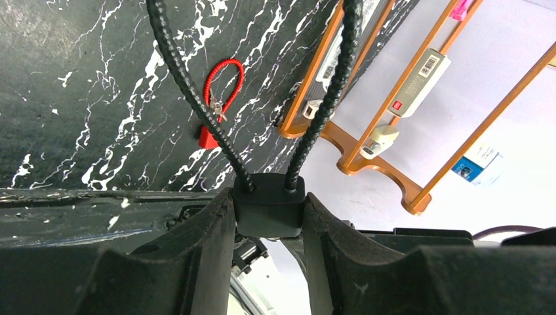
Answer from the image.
<question>what is distance of point (472, 51) to the camera
Measure in mm.</question>
<answer>673</answer>
<question>What's the range from the camera to point (507, 65) in mm?</question>
<answer>639</answer>
<question>Could you tell me how far apart point (230, 103) and point (228, 13) really are in mm?</question>
<answer>132</answer>
<question>Point (145, 214) and point (452, 128): how much farther off is the second one in mm?</question>
<answer>211</answer>
<question>I'd like to know which is nearer the camera: point (230, 103) or point (228, 13).</question>
<answer>point (228, 13)</answer>
<question>Estimate the camera's range to point (300, 155). Measure in mm.</question>
<answer>118</answer>
<question>What distance separates point (472, 51) from point (452, 128) in mm?</question>
<answer>192</answer>
